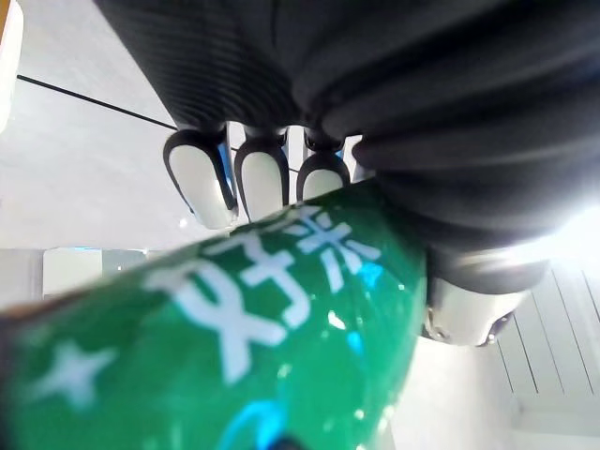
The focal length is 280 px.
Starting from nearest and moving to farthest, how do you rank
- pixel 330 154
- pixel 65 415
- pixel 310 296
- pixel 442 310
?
pixel 65 415 → pixel 310 296 → pixel 442 310 → pixel 330 154

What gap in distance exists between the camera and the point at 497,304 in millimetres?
74

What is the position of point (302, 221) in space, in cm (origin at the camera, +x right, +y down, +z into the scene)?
(-0.1, -0.3, 7.1)

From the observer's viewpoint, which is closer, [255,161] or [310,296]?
[310,296]

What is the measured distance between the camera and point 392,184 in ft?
0.228

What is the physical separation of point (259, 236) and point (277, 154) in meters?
0.049

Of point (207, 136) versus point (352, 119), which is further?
point (207, 136)

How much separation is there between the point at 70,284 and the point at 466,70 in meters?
0.358

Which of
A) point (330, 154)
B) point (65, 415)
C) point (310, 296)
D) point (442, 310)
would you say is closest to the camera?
point (65, 415)

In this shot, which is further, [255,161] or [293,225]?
[255,161]

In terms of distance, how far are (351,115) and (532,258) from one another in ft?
0.168

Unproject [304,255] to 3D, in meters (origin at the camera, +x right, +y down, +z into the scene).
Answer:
(-0.001, 0.004, 0.062)

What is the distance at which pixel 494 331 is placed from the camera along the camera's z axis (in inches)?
3.43

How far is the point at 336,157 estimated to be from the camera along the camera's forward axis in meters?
0.111

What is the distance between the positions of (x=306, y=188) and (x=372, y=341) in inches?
2.66

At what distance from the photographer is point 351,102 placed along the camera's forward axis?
0.060 metres

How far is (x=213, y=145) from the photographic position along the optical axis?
9.0 cm

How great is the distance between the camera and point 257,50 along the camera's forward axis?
2.40 inches

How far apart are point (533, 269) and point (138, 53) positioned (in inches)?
4.06

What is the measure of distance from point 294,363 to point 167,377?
0.069 feet

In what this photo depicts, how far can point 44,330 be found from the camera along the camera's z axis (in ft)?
0.140

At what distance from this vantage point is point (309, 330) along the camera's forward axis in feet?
0.182

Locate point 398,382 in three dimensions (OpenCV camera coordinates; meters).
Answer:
(0.023, 0.037, 0.071)
